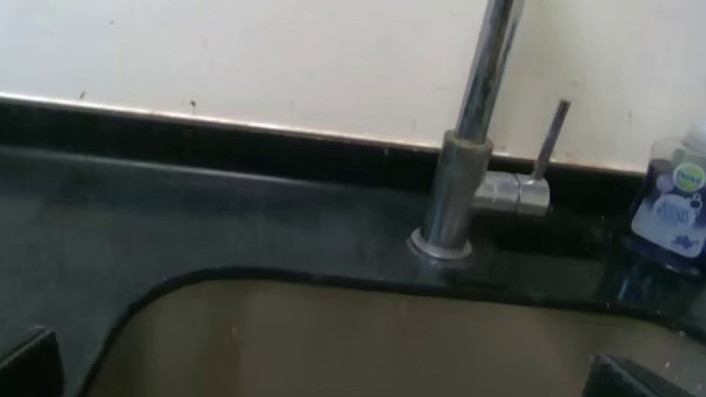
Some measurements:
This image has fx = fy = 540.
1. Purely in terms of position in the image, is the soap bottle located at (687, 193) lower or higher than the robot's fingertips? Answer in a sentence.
In the image, the soap bottle located at (687, 193) appears higher than the robot's fingertips.
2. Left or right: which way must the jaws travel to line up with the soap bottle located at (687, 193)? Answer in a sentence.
To bring the tool in line with the soap bottle located at (687, 193), nudge it right.
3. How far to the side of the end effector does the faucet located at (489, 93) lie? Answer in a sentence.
Measured sideways from the fingers, the position of the faucet located at (489, 93) is 10.3 cm right.
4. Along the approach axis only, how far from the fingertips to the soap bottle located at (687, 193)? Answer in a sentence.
The approach depth from the fingertips to the soap bottle located at (687, 193) is about 30.7 cm.
